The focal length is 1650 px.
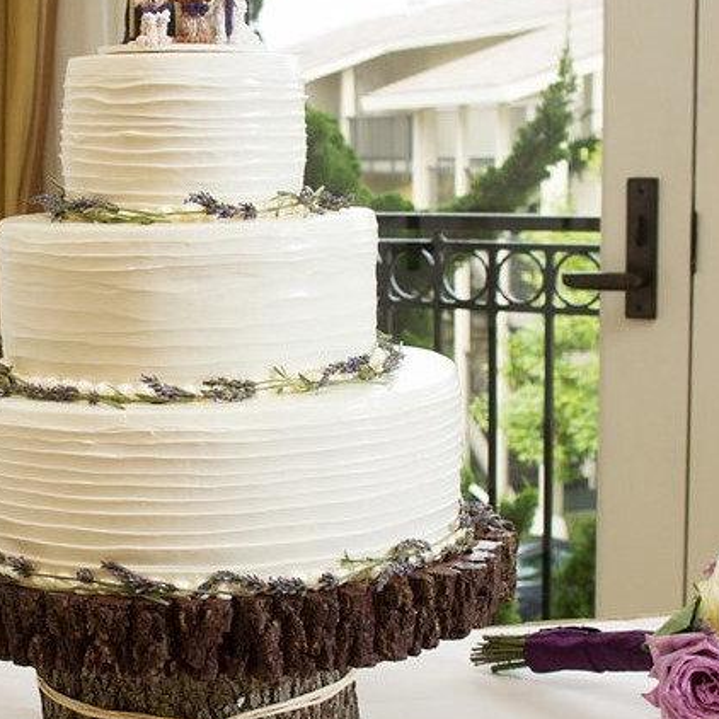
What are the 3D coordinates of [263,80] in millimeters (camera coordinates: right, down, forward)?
(-76, -219, 1296)

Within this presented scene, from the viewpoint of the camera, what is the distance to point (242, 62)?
1.29m

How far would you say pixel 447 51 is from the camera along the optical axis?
2.78 m

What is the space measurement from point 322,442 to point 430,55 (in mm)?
1734

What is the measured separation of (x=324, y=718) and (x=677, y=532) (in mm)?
1462

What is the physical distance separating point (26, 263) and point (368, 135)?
1638 millimetres

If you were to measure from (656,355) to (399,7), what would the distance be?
736 millimetres

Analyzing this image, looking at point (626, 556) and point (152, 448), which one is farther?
point (626, 556)

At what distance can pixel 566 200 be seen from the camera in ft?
8.83

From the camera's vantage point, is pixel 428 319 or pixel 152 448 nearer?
pixel 152 448

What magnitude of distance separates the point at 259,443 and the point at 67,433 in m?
0.14

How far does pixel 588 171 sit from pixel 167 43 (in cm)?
146

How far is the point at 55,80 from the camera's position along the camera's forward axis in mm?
2893

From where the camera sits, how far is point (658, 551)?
2.66m

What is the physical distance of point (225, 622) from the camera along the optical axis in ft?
3.61

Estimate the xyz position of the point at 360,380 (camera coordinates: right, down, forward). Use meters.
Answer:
(0.00, 0.02, 1.25)

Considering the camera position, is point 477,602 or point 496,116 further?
point 496,116

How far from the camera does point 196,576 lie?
114 centimetres

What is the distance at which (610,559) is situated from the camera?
2700mm

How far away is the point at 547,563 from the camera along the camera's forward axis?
2816 millimetres

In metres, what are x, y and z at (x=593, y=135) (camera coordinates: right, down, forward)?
(0.38, -0.36, 2.66)
